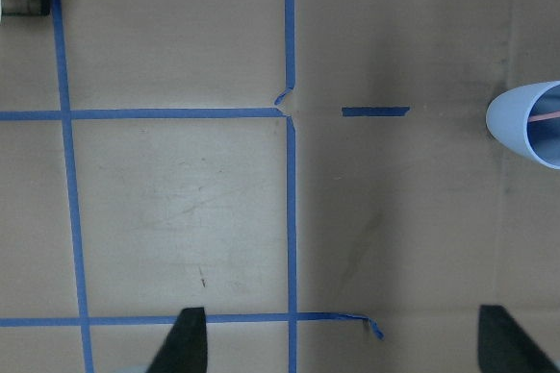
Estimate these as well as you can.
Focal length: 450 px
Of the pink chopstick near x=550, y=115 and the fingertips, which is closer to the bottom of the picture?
the fingertips

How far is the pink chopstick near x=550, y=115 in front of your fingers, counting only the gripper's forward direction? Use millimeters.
284mm

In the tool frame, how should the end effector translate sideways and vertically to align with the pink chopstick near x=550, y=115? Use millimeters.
224mm right, 62mm up

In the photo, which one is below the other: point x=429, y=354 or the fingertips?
point x=429, y=354

